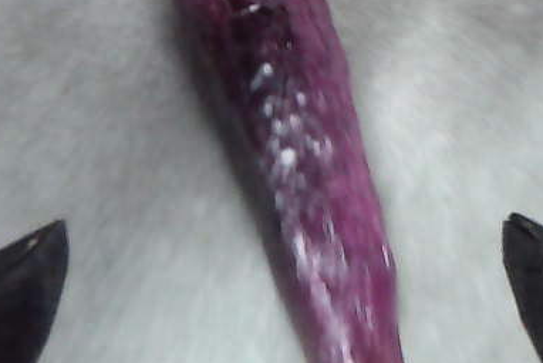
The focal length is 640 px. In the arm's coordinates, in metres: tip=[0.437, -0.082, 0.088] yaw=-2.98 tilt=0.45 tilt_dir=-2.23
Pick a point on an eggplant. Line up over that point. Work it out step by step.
Eggplant: pixel (250, 3)
Spot straight below the gripper: (209, 181)
Offset right in the image ≈ 0.003 m
Offset up in the image ≈ 0.051 m
Image right, in the arm's axes = (cos(yaw), sin(yaw)) = (cos(-2.98), sin(-2.98)) = (-0.987, -0.161)
Image up, in the arm's axes = (-sin(yaw), cos(yaw)) = (0.161, -0.987)
Move = offset right × image right + offset up × image up = 0.003 × (-0.987, -0.161) + 0.051 × (0.161, -0.987) = (0.005, -0.051) m
New position = tip + move = (0.437, -0.082) + (0.005, -0.051) = (0.442, -0.133) m
Length of the move = √(0.005² + (-0.051)²) = 0.051 m
Lined up to begin with (within 0.02 m)? 0.051 ≥ 0.02, so no
